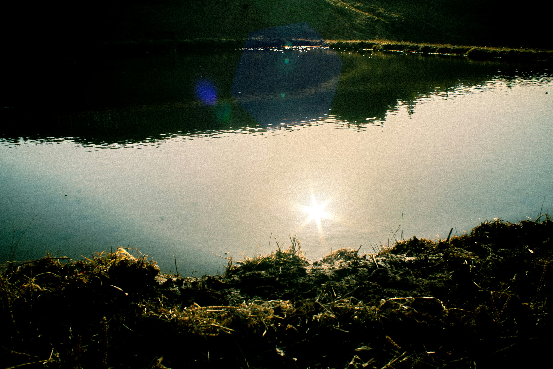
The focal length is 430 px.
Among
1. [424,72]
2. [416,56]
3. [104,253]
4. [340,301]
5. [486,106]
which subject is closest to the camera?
[340,301]

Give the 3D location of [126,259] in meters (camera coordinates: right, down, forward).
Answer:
(-1.19, 0.59, 3.46)

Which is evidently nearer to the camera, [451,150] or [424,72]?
[451,150]

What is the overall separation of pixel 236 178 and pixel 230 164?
788 mm

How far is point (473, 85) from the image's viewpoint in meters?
17.1

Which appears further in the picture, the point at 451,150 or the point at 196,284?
the point at 451,150

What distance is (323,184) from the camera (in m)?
6.68

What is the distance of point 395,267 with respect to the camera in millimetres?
3705

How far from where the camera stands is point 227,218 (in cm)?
557

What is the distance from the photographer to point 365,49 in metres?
33.2

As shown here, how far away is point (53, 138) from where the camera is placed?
385 inches

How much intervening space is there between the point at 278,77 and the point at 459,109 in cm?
911

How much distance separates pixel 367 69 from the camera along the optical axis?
22097 millimetres

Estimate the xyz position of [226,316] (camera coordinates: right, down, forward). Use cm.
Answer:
(-32, 84, 281)

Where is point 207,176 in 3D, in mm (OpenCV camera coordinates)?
(-1137, -141, 7133)

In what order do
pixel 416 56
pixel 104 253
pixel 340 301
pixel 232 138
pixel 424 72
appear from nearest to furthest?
pixel 340 301 → pixel 104 253 → pixel 232 138 → pixel 424 72 → pixel 416 56

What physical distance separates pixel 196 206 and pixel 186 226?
0.61m

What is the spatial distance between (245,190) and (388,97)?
978cm

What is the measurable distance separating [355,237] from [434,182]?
239 centimetres

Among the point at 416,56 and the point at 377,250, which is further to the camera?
the point at 416,56

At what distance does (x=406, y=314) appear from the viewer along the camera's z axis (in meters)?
2.84

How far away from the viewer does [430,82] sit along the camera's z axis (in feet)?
58.5

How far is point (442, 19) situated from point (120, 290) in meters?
52.5
